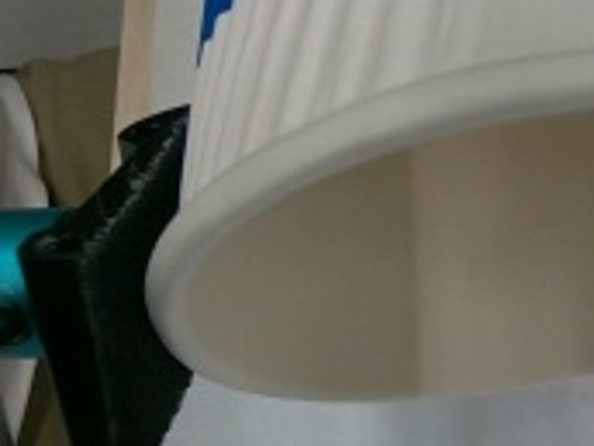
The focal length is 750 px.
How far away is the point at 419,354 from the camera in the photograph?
4.08 inches

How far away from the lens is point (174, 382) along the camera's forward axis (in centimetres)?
9.3

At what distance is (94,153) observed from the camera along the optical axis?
0.35m

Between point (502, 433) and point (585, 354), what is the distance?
94 millimetres

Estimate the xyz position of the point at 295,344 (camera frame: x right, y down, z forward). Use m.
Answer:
(0.000, 0.015, 0.096)

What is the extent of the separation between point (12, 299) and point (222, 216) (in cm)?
3.1

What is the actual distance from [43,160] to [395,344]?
28.2cm

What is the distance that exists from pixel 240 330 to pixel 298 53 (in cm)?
3.8

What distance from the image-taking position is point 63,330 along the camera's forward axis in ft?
0.27

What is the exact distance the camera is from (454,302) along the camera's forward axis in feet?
0.37

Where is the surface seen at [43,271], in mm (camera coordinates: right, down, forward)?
(-24, 5, 79)

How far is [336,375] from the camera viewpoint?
0.318 feet

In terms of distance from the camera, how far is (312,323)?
9.9 centimetres

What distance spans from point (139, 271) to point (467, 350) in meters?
0.05

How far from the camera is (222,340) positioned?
0.09 meters

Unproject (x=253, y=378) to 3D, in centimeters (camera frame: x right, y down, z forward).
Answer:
(-0.5, 1.8, 9.1)

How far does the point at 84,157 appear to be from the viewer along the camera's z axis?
1.148 feet

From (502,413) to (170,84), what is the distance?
14.4 cm
